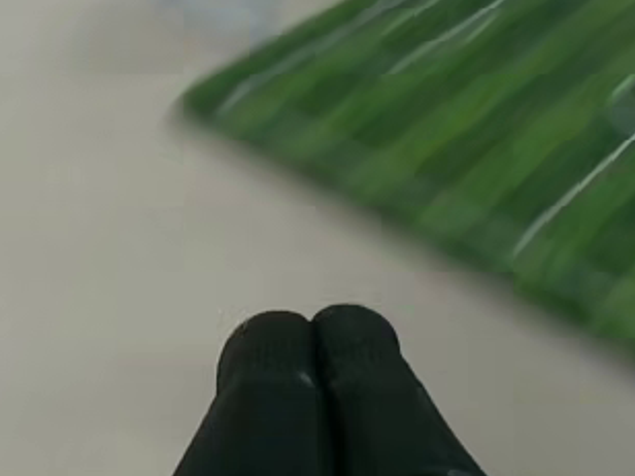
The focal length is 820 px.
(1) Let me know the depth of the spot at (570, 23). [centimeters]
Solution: 27.5
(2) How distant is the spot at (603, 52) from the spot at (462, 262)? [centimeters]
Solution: 10.8
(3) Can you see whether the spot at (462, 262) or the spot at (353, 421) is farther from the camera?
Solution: spot at (462, 262)
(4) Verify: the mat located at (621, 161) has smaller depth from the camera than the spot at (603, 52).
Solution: Yes
